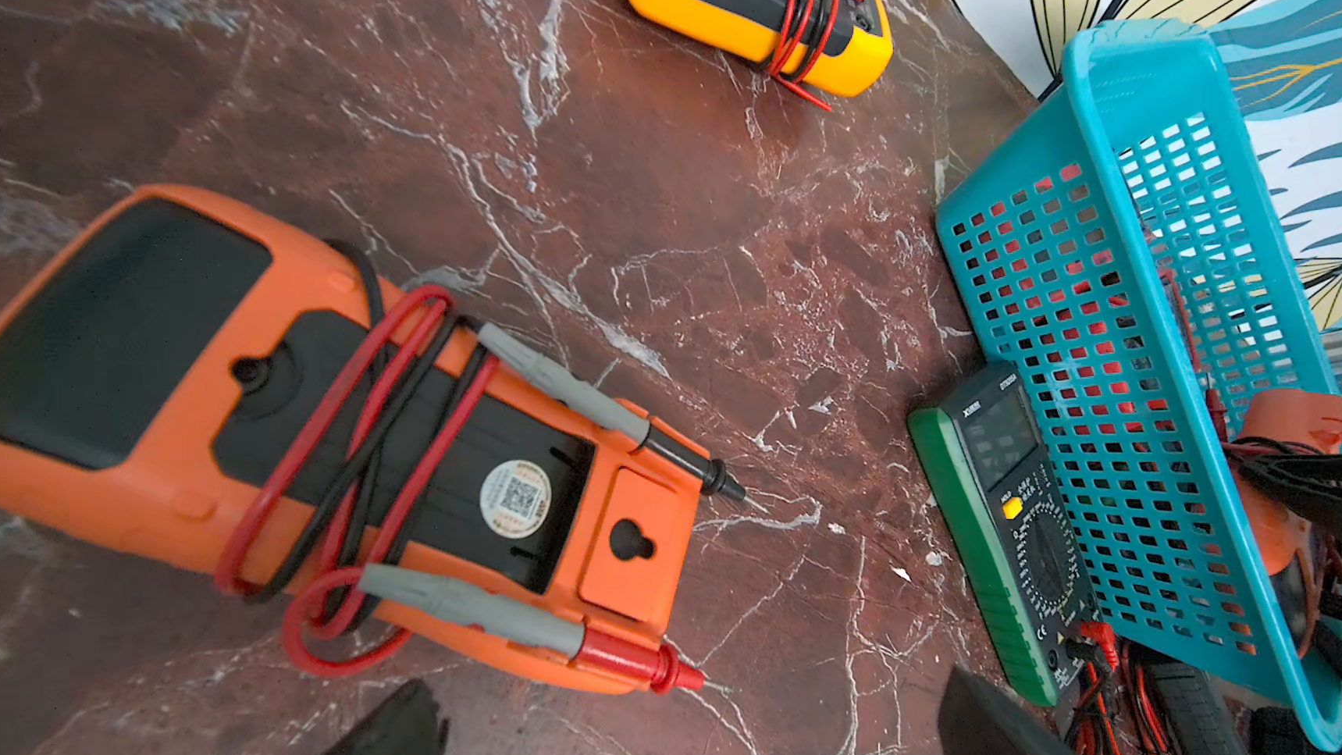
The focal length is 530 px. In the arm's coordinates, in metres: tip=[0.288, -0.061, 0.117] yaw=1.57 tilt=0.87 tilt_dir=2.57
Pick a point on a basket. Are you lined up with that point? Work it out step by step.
Basket: at (1045, 258)
Where the gripper would land, going straight down: (581, 644)
Error right in the image ≈ 0.249 m
Error up in the image ≈ 0.163 m
Image right, in the arm's axes = (cos(yaw), sin(yaw)) = (cos(1.57), sin(1.57)) = (0.001, 1.000)
Image up, in the arm's axes = (-sin(yaw), cos(yaw)) = (-1.000, 0.001)
Move = error right × image right + error up × image up = 0.249 × (0.001, 1.000) + 0.163 × (-1.000, 0.001) = (-0.163, 0.249) m
Target = tip + move = (0.288, -0.061) + (-0.163, 0.249) = (0.125, 0.188) m
Distance to move = √((-0.163)² + 0.249²) = 0.298 m
Lined up (within 0.02 m)? 0.298 ≥ 0.02, so no
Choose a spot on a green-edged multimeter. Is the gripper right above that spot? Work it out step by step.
Green-edged multimeter: at (983, 454)
Where the gripper would land, going straight down: (581, 644)
Error right in the image ≈ 0.230 m
Error up in the image ≈ 0.066 m
Image right, in the arm's axes = (cos(yaw), sin(yaw)) = (cos(1.57), sin(1.57)) = (0.001, 1.000)
Image up, in the arm's axes = (-sin(yaw), cos(yaw)) = (-1.000, 0.001)
Move = error right × image right + error up × image up = 0.230 × (0.001, 1.000) + 0.066 × (-1.000, 0.001) = (-0.066, 0.230) m
Target = tip + move = (0.288, -0.061) + (-0.066, 0.230) = (0.222, 0.169) m
Distance to move = √((-0.066)² + 0.230²) = 0.239 m
Lined up (within 0.02 m)? 0.239 ≥ 0.02, so no
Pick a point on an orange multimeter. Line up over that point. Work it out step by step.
Orange multimeter: at (134, 392)
Where the gripper would land, going straight down: (581, 644)
Error right in the image ≈ -0.097 m
Error up in the image ≈ 0.054 m
Image right, in the arm's axes = (cos(yaw), sin(yaw)) = (cos(1.57), sin(1.57)) = (0.001, 1.000)
Image up, in the arm's axes = (-sin(yaw), cos(yaw)) = (-1.000, 0.001)
Move = error right × image right + error up × image up = -0.097 × (0.001, 1.000) + 0.054 × (-1.000, 0.001) = (-0.054, -0.097) m
Target = tip + move = (0.288, -0.061) + (-0.054, -0.097) = (0.234, -0.158) m
Distance to move = √((-0.054)² + (-0.097)²) = 0.111 m
Lined up already (within 0.02 m)? 0.111 ≥ 0.02, so no
